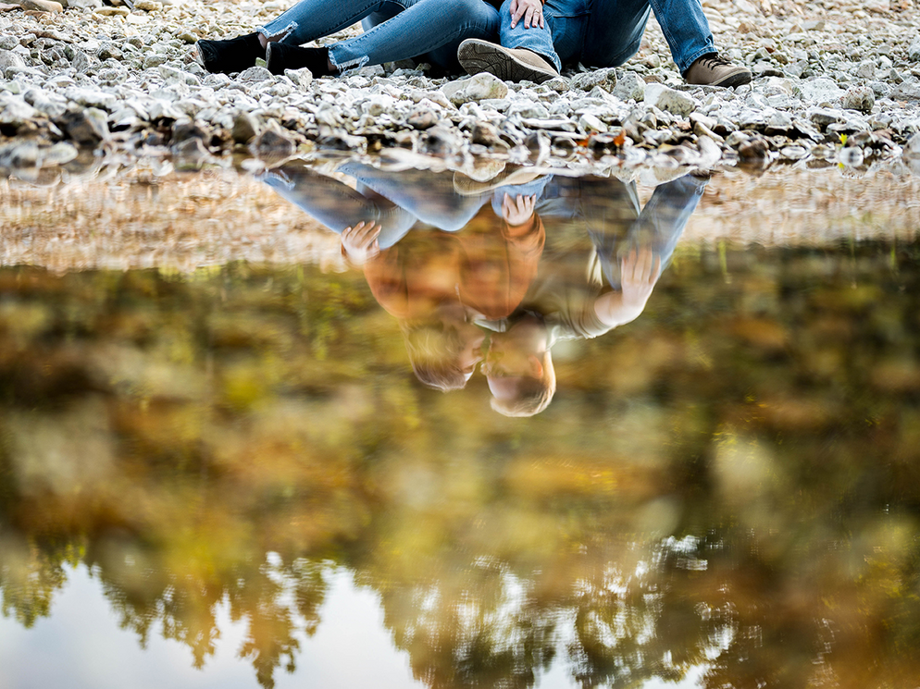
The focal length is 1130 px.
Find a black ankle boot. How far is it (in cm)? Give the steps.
Location: (230, 55)
Endpoints: (199, 58), (263, 47)
Size in pixels = √((263 − 199)² + (58 − 47)²) = 65 px
Actual size ≈ 17.4 cm
Distance = focal length × actual size / size in pixels = 1130 × 17.4 / 65 = 302.5 cm
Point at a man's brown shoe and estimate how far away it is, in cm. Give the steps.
Location: (504, 62)
Endpoints: (456, 51), (558, 74)
Size in pixels = √((558 − 456)² + (74 − 51)²) = 105 px
Actual size ≈ 26.9 cm
Distance = focal length × actual size / size in pixels = 1130 × 26.9 / 105 = 289.5 cm
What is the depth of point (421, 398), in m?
1.36
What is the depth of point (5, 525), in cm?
123.1
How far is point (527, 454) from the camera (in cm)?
130.6
